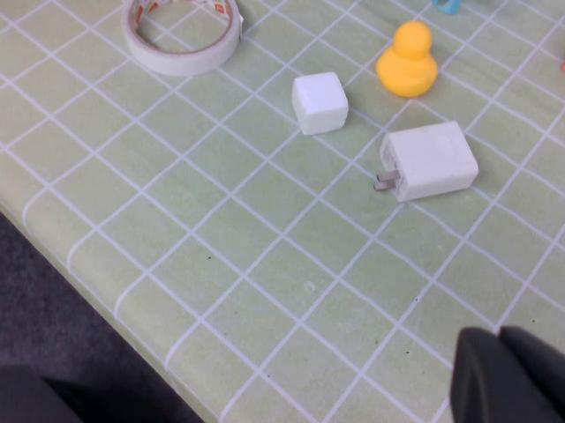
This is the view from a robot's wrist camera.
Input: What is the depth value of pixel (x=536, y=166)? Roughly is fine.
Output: 0.41 metres
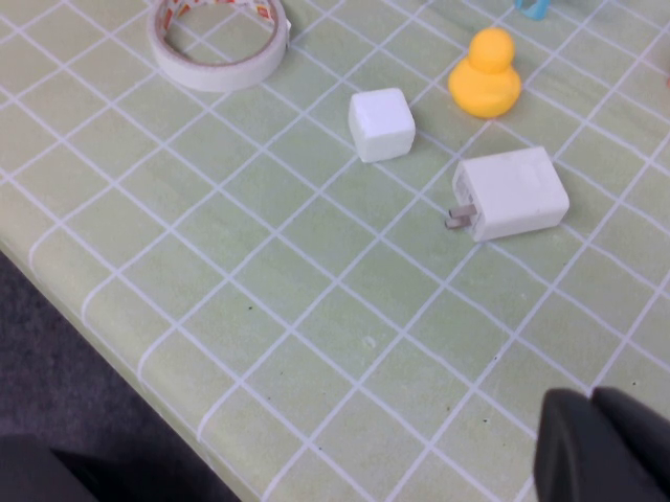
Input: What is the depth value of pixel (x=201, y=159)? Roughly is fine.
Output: 0.41 metres
